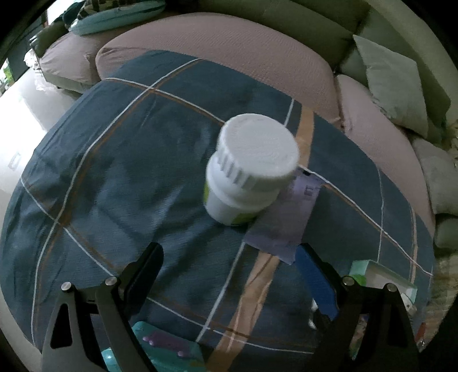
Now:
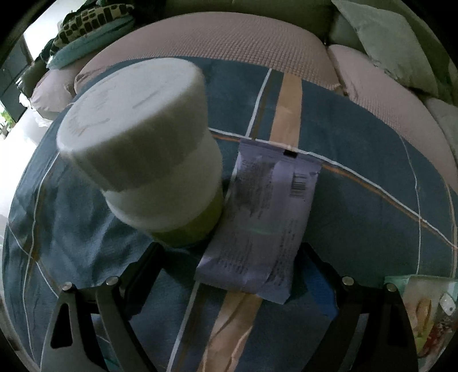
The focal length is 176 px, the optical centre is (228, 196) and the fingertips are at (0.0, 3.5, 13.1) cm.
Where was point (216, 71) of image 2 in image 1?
[255, 94]
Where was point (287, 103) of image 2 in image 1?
[303, 134]
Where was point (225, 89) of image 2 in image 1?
[260, 111]
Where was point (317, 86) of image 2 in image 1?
[324, 121]
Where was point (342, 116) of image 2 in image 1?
[339, 151]
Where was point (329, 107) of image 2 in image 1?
[330, 141]
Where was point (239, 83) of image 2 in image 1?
[271, 110]
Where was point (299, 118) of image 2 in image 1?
[309, 147]
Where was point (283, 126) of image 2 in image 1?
[299, 151]
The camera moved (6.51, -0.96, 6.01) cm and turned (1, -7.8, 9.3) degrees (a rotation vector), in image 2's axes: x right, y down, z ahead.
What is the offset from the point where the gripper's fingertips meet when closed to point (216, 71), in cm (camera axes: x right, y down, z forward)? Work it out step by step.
Same point in image 1: (255, 94)
Lens distortion: too large to triangulate
Estimated depth ≈ 18.6 cm
Right of the camera ≈ -1.5 cm
Down from the camera ≈ -16.2 cm
Offset = (right, down, depth) − fingertips = (-1.5, -16.2, 18.6) − (0.0, 3.5, 13.1) = (-1.5, -19.7, 5.5) cm
Between the fingers? no
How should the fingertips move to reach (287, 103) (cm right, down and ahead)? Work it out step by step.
Same point in image 1: (303, 134)
Lens distortion: too large to triangulate
Estimated depth ≈ 16.0 cm
Right of the camera ≈ 6.3 cm
Down from the camera ≈ -9.9 cm
Offset = (right, down, depth) − fingertips = (6.3, -9.9, 16.0) − (0.0, 3.5, 13.1) = (6.3, -13.4, 2.9) cm
Between the fingers? no
